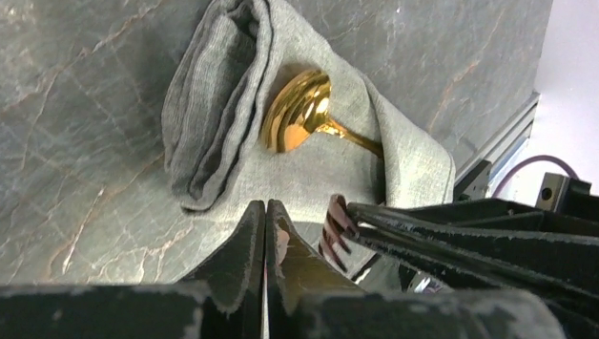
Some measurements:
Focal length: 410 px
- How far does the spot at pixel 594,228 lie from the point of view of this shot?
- 16 cm.
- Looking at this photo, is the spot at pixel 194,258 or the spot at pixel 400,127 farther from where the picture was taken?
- The spot at pixel 400,127.
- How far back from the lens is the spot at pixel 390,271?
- 39 cm.
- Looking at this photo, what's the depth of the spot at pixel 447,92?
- 36 cm.
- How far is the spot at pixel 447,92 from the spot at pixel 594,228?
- 22 cm.
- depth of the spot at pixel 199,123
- 15 cm.
